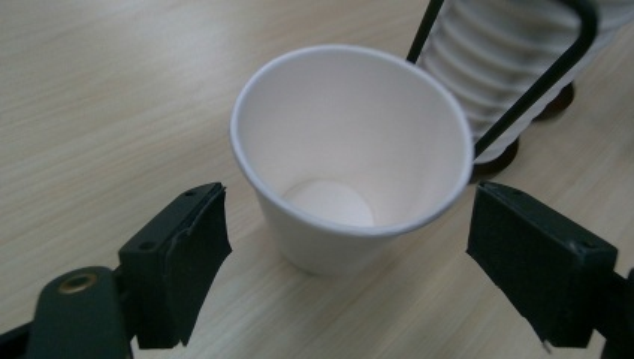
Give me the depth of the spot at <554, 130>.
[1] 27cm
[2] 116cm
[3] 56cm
1
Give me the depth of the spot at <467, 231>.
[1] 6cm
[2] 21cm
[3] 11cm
2
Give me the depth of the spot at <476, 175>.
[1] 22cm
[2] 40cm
1
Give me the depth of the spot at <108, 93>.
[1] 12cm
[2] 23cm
2
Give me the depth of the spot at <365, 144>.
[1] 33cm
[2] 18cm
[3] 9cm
2
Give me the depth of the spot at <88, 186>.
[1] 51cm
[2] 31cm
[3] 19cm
3
